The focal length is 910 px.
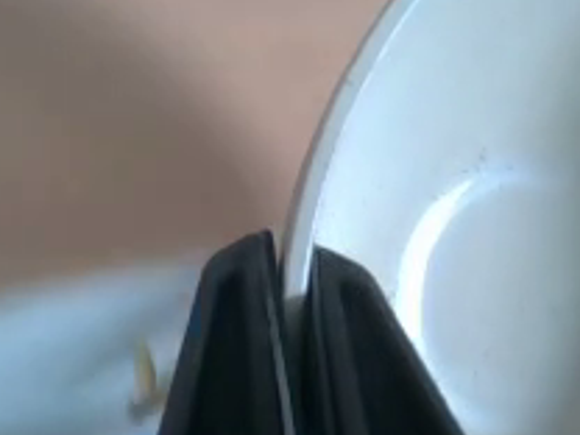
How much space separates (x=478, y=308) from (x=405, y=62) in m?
0.052

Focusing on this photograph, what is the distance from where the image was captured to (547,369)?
166mm

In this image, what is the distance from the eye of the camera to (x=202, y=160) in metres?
0.261

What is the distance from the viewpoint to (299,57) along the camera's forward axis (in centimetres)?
29.5

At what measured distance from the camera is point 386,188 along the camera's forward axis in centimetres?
14.9

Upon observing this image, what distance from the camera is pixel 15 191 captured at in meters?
0.227

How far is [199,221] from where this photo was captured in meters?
0.253

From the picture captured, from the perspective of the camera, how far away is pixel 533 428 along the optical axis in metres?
0.164

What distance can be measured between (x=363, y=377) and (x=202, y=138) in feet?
0.594

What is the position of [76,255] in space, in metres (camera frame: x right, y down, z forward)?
(-0.055, 0.010, 0.229)

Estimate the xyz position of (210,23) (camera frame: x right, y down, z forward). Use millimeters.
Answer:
(-25, -58, 281)

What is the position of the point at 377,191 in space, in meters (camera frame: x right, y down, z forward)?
(0.014, -0.004, 0.148)

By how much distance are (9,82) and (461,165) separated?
133mm

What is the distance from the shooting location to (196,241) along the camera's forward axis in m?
0.250

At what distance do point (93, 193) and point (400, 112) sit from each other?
0.119m

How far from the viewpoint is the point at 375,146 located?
5.54 inches
